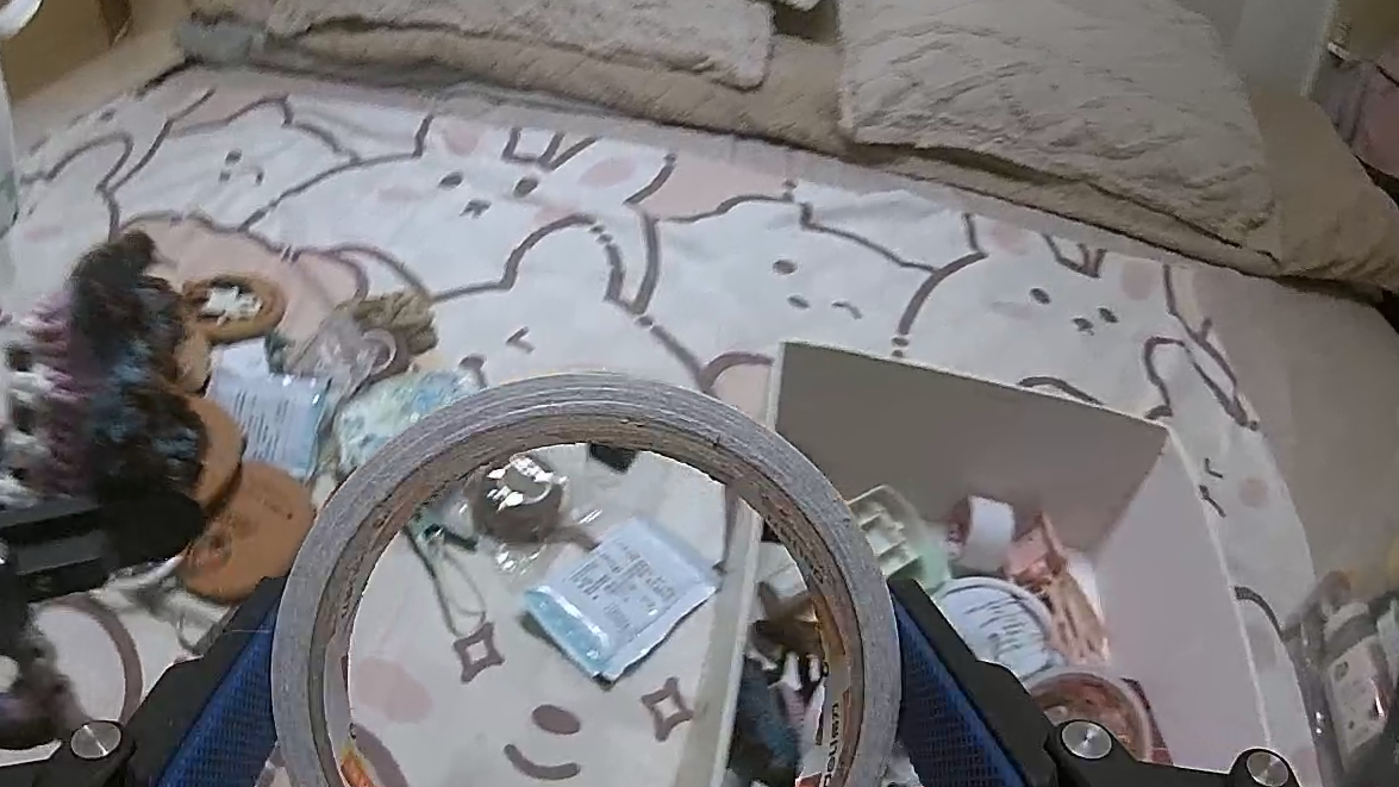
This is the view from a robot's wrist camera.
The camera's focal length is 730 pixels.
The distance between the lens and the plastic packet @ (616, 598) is 37.7 cm.
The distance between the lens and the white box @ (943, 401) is 37.9 cm.
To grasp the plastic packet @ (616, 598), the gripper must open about 6.4 cm.
